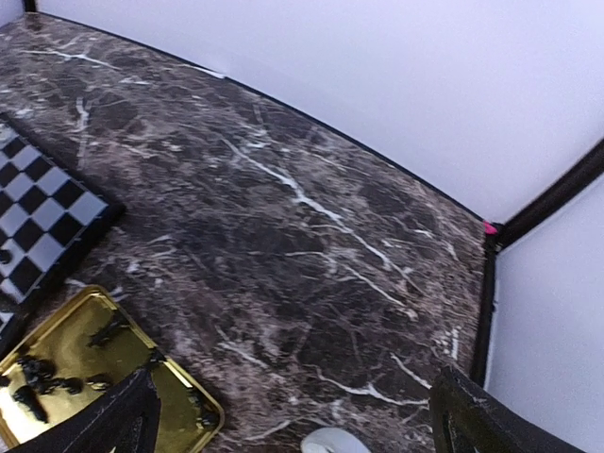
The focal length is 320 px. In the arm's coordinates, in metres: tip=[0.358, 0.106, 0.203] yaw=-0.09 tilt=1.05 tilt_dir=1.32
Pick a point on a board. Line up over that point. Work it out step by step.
Board: pixel (55, 214)
Going straight down, the gripper lands at: (233, 405)
Offset right in the image ≈ -0.207 m
Offset up in the image ≈ 0.152 m
Image right, in the arm's axes = (cos(yaw), sin(yaw)) = (cos(-0.09), sin(-0.09)) = (0.996, -0.090)
Image up, in the arm's axes = (-sin(yaw), cos(yaw)) = (0.090, 0.996)
Move = offset right · image right + offset up · image up = -0.207 · (0.996, -0.090) + 0.152 · (0.090, 0.996) = (-0.192, 0.170) m
New position = tip + move = (0.358, 0.106) + (-0.192, 0.170) = (0.166, 0.276) m
Distance to move = √((-0.192)² + 0.170²) = 0.256 m
Lined up before the move (within 0.02 m)? 0.256 ≥ 0.02, so no
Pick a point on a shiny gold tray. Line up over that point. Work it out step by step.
Shiny gold tray: pixel (59, 340)
Going straight down, the gripper lands at: (233, 405)
Offset right in the image ≈ -0.167 m
Offset up in the image ≈ 0.032 m
Image right, in the arm's axes = (cos(yaw), sin(yaw)) = (cos(-0.09), sin(-0.09)) = (0.996, -0.090)
Image up, in the arm's axes = (-sin(yaw), cos(yaw)) = (0.090, 0.996)
Move = offset right · image right + offset up · image up = -0.167 · (0.996, -0.090) + 0.032 · (0.090, 0.996) = (-0.163, 0.047) m
New position = tip + move = (0.358, 0.106) + (-0.163, 0.047) = (0.195, 0.153) m
Distance to move = √((-0.163)² + 0.047²) = 0.170 m
Lined up before the move (within 0.02 m)? 0.170 ≥ 0.02, so no
